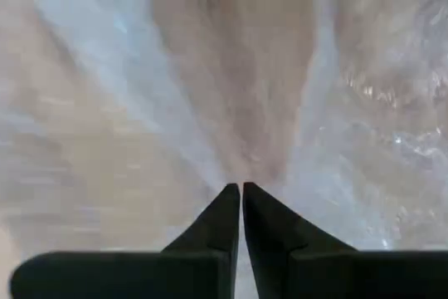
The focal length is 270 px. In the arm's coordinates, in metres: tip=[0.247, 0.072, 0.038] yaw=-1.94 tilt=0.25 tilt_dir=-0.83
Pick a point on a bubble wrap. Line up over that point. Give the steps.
Bubble wrap: at (244, 158)
Going straight down, the gripper lands at: (227, 168)
Error right in the image ≈ 0.010 m
Error up in the image ≈ 0.006 m
Image right, in the arm's axes = (cos(yaw), sin(yaw)) = (cos(-1.94), sin(-1.94)) = (-0.361, -0.933)
Image up, in the arm's axes = (-sin(yaw), cos(yaw)) = (0.933, -0.361)
Move = error right · image right + error up · image up = 0.010 · (-0.361, -0.933) + 0.006 · (0.933, -0.361) = (0.002, -0.011) m
Target = tip + move = (0.247, 0.072) + (0.002, -0.011) = (0.249, 0.061) m
Length of the move = √(0.002² + (-0.011)²) = 0.011 m
Lined up to begin with (within 0.02 m)? 0.011 < 0.02, so yes
